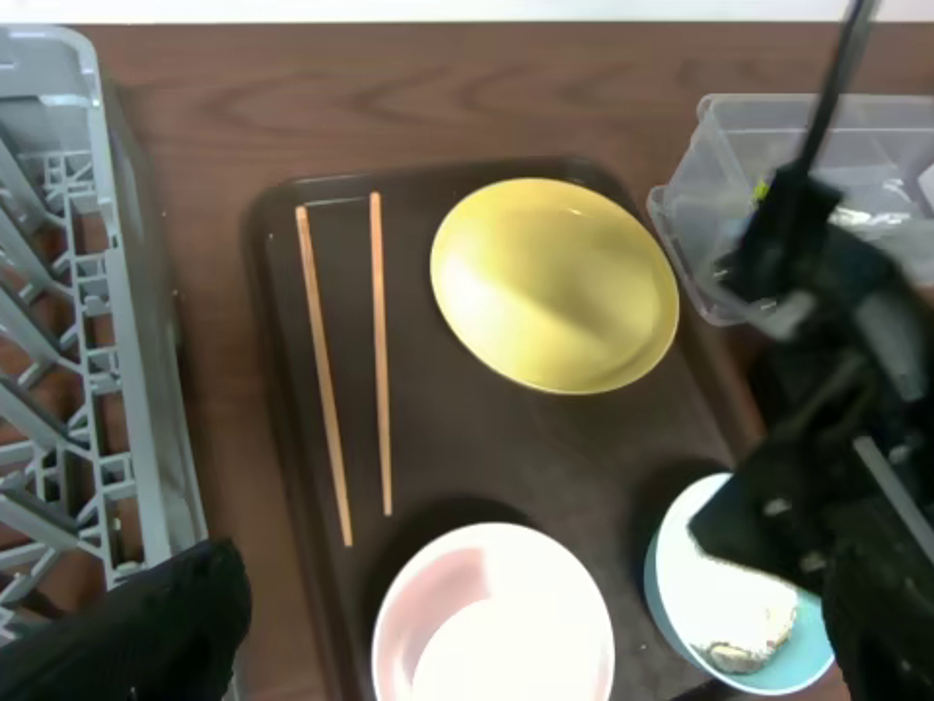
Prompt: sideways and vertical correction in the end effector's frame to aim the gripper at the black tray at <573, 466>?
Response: Right 2.7 centimeters, down 17.6 centimeters.

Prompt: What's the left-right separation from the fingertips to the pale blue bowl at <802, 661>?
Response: Right 15.5 centimeters.

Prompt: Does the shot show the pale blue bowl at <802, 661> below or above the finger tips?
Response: Below.

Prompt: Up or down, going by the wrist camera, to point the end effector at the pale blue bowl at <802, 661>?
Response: Down.

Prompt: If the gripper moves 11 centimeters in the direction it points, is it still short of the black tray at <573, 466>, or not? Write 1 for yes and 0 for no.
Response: 1

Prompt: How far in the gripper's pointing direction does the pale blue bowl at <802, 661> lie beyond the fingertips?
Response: Approx. 17.3 centimeters.

